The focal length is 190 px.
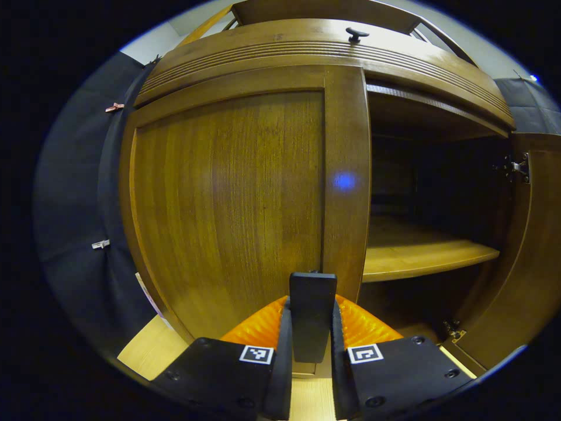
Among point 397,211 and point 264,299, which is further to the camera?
point 397,211

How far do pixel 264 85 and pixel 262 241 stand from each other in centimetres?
13.3

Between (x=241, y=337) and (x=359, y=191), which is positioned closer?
(x=241, y=337)

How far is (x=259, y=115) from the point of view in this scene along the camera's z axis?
11.5 centimetres

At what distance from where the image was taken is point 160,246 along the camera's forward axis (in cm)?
16.7

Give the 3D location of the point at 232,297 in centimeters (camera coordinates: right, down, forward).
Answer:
(-5.0, 9.6, 16.1)

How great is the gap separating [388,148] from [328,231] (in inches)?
15.67

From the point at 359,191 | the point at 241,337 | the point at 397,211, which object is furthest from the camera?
the point at 397,211

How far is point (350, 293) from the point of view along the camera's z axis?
128 mm

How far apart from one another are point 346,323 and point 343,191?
0.300 ft

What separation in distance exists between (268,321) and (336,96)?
0.546ft

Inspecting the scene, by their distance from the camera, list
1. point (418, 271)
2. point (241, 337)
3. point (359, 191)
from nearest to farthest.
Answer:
point (241, 337) < point (359, 191) < point (418, 271)

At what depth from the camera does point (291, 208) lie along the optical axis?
12.6cm

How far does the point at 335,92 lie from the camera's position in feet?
0.322

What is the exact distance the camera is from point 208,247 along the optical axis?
0.497ft

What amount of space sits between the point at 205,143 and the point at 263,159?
0.181 ft

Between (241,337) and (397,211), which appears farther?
(397,211)

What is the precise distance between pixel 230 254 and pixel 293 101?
141 millimetres

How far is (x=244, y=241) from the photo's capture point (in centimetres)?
14.3

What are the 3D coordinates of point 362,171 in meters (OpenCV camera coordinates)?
(0.051, -0.029, 0.109)

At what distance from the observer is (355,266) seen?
0.123 meters

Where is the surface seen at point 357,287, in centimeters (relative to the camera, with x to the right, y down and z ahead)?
(5.9, 6.9, 12.6)

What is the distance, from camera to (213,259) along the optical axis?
0.504 ft
